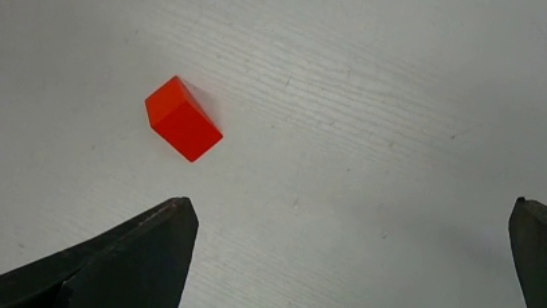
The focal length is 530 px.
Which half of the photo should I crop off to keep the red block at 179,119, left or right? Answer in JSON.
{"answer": "right"}
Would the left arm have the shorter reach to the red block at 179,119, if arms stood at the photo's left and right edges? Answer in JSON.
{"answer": "yes"}
